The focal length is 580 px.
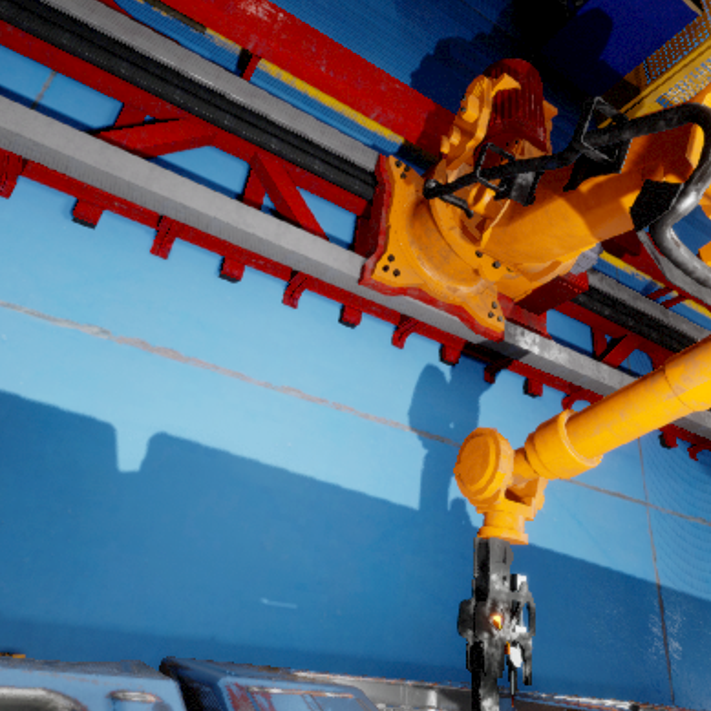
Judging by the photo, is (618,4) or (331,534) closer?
(331,534)

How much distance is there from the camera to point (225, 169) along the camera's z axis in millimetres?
3023

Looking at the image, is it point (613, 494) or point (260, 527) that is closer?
point (260, 527)

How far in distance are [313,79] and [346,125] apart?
817 millimetres

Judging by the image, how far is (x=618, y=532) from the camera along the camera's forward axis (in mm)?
3577

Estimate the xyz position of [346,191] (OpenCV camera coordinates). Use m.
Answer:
(-0.04, -0.90, 3.12)

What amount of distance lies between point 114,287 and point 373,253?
1.16 m

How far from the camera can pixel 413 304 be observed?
2864 mm

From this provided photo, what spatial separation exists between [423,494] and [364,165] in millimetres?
1712

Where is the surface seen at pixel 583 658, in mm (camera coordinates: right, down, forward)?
(1203, 1566, 3129)

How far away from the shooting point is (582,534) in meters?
3.42

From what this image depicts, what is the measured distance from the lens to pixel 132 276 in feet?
8.51

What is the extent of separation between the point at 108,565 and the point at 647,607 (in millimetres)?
2990

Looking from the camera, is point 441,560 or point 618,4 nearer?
point 441,560

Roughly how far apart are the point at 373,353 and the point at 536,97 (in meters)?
1.47

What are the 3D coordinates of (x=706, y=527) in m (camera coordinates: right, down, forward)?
(2.45, 1.18, 4.03)

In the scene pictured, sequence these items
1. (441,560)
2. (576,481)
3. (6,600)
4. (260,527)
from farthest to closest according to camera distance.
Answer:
(576,481), (441,560), (260,527), (6,600)

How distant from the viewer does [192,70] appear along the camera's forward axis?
2639 mm

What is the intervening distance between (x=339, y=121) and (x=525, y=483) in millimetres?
2549

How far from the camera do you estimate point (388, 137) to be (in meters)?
3.75

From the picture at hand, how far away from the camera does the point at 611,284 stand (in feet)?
12.4

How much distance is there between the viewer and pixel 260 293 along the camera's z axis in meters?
2.88

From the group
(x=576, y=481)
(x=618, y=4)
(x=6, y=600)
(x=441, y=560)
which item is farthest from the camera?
(x=618, y=4)
